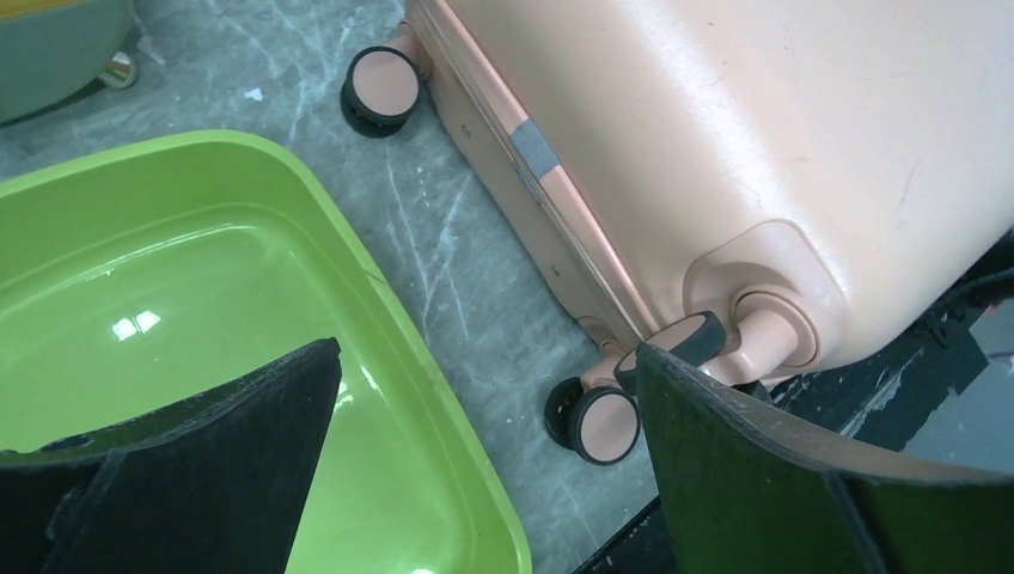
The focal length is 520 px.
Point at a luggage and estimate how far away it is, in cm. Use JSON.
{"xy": [740, 158], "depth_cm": 22.6}
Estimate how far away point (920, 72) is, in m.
0.252
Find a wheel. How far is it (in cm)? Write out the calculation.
Location: (382, 89)
Opposite edges: (367, 135), (394, 50)
Size in pixels = sqrt((394 - 367)^2 + (135 - 50)^2) = 89 px
Actual size: about 6.7 cm
Depth = focal length * actual size / size in pixels = 520 * 6.7 / 89 = 39.1 cm
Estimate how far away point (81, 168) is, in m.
0.274
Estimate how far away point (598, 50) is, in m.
0.246
